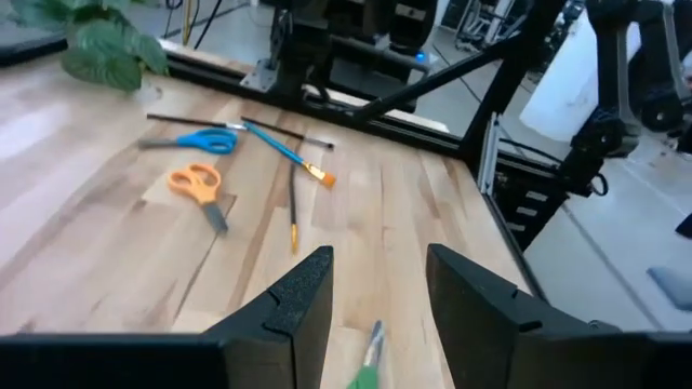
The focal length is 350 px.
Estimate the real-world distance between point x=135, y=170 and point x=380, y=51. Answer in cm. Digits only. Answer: 82
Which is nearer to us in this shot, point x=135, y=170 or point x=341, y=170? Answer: point x=135, y=170
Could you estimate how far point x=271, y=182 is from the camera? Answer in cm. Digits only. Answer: 44
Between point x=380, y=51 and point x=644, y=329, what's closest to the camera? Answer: point x=380, y=51
